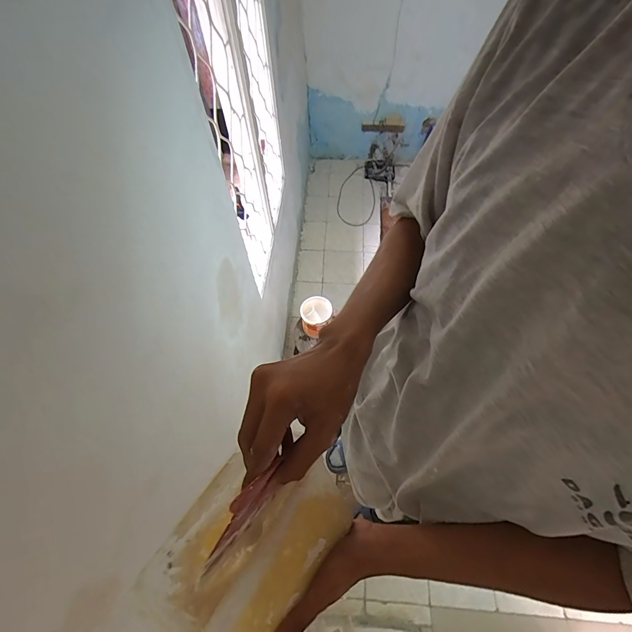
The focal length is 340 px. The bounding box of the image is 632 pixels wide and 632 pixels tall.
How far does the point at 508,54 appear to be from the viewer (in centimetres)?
21.5

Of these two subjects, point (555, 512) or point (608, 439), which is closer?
point (608, 439)

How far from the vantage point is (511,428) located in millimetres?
236

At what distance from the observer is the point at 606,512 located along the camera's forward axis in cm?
20.5

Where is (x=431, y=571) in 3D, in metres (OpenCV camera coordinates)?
(0.121, 0.267, 0.358)

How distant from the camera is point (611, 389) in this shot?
177 millimetres

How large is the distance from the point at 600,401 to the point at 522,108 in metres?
0.18

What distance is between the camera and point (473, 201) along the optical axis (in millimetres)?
235

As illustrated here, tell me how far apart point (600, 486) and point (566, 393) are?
6.1cm

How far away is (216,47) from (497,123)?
109.4cm

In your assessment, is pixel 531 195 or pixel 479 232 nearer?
pixel 531 195

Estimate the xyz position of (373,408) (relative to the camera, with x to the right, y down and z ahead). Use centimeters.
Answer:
(7.1, 11.4, 42.2)

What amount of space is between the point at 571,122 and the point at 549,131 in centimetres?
1.1

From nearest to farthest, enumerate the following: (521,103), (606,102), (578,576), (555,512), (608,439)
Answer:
(606,102) < (608,439) < (521,103) < (555,512) < (578,576)

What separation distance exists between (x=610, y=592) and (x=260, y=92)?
1.72m

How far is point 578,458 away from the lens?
0.20 m

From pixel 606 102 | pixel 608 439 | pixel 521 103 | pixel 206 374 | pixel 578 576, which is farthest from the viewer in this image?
pixel 206 374

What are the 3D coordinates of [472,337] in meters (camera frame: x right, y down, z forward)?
(0.114, 0.015, 0.249)

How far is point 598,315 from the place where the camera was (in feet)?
0.56

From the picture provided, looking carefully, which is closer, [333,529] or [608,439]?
[608,439]

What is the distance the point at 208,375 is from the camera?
1.14 metres

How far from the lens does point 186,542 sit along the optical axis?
0.35 meters

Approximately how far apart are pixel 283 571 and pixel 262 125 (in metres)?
1.65
